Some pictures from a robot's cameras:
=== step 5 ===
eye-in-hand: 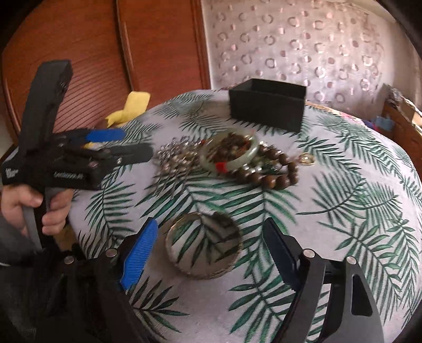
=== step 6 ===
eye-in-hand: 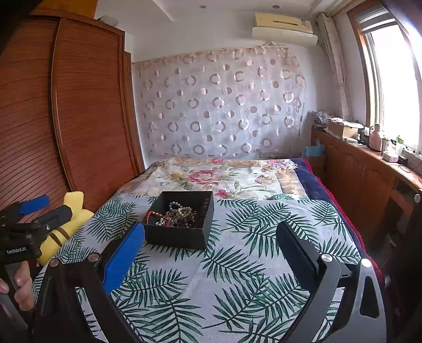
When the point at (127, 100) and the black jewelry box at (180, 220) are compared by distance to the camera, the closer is the black jewelry box at (180, 220).
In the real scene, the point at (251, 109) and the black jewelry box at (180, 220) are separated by 193.3 cm, point to point.
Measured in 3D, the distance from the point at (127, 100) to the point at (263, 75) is 161.1 cm.
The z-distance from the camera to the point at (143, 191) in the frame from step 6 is 102.6 cm.
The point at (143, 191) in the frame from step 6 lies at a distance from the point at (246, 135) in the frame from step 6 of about 154.5 cm.
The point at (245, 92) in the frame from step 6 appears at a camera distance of 182.7 cm.
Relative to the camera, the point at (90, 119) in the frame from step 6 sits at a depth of 82.7 cm.
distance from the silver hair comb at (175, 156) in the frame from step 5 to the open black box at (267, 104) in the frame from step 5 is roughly 16.0 cm
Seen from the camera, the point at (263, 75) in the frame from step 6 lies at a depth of 168.4 cm.
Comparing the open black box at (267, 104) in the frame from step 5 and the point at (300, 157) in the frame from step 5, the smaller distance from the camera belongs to the point at (300, 157) in the frame from step 5.
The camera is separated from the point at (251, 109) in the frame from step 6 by 191.5 cm.
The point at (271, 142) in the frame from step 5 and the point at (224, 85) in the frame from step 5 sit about 231.2 cm from each other.
